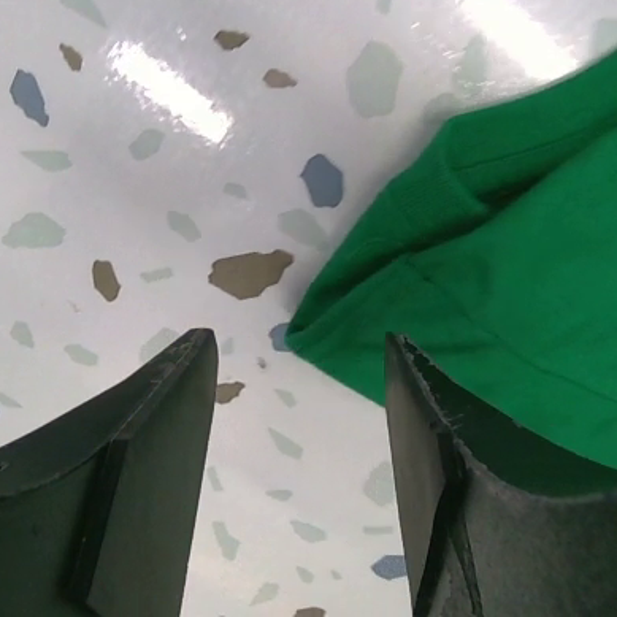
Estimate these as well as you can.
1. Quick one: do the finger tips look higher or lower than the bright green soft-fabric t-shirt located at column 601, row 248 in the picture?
lower
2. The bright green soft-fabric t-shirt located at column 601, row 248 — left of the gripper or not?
no
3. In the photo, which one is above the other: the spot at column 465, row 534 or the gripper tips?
the gripper tips
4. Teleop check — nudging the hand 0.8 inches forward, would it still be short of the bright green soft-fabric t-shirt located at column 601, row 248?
yes
